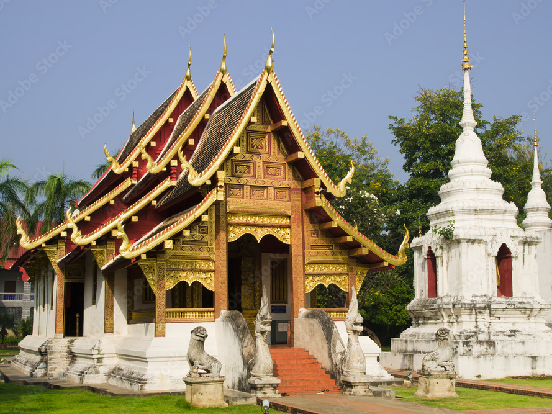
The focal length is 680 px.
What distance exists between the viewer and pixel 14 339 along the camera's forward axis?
123ft

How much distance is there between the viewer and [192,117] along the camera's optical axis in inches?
682

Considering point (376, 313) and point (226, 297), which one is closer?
point (226, 297)

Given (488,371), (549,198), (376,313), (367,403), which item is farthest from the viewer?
(549,198)

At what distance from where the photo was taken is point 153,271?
1285 centimetres

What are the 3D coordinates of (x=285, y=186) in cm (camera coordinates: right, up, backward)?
(21, 43, -1420)

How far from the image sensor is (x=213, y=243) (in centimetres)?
1336

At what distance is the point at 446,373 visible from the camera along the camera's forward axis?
12.2 metres

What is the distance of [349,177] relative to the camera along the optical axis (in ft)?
46.1

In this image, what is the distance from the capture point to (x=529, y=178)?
36.3 m

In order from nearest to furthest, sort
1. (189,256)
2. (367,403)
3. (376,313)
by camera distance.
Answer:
(367,403) → (189,256) → (376,313)

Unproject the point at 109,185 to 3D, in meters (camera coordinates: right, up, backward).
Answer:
(-4.97, 0.65, -20.34)

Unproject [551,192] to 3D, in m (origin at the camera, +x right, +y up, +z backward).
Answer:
(15.37, 0.80, -38.03)

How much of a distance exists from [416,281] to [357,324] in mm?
7619

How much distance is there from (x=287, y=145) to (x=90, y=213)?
6.10 m

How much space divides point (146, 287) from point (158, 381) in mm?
3092

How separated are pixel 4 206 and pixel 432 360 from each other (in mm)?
20728

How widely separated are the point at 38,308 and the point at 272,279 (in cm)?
1073

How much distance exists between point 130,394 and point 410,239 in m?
22.7

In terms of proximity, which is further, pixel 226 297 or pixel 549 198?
pixel 549 198

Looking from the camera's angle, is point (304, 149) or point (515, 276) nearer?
point (304, 149)

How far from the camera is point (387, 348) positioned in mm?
29099

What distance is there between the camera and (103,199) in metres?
17.6
